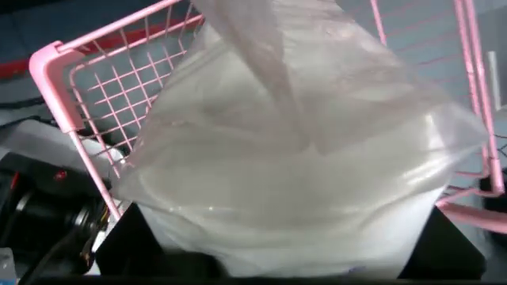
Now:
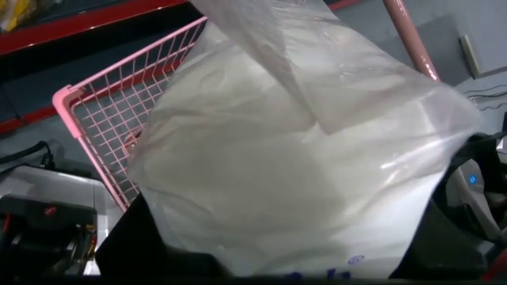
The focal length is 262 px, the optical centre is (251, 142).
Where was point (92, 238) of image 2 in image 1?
[105, 206]
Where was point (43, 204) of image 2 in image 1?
[53, 167]
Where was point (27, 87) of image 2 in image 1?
[39, 21]
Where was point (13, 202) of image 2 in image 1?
[19, 160]
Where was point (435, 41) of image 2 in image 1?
out of view
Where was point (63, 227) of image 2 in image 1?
[74, 194]
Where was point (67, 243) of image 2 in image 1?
[79, 209]
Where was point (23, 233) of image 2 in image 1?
[31, 195]
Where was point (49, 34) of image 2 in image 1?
out of view
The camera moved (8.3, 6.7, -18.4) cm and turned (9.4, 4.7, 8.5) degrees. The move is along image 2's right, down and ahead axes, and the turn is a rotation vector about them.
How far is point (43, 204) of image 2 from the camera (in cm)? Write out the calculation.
In image 1: (53, 167)
Lens distortion: small
Corrected for the turn = (53, 167) rotated by (-9.4, -4.7, -8.5) degrees = (18, 249)
Disparity in y = 249 - 204 = 45 px
Pixels from centre = 249 - 142 = 107 px
Depth = (focal length × move down - pixels from centre × move ahead) / disparity = (262 × 6.7 - 107 × (-18.4)) / 45 = (1755.4 - (-1968.8)) / 45 = 3724.2 / 45 = 82.8 cm
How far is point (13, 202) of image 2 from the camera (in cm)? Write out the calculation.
In image 1: (19, 160)
Lens distortion: small
Corrected for the turn = (19, 160) rotated by (-9.4, -4.7, -8.5) degrees = (-23, 248)
Disparity in y = 248 - 202 = 46 px
Pixels from centre = 248 - 142 = 106 px
Depth = (focal length × move down - pixels from centre × move ahead) / disparity = (262 × 6.7 - 106 × (-18.4)) / 46 = (1755.4 - (-1950.4)) / 46 = 3705.8 / 46 = 80.6 cm
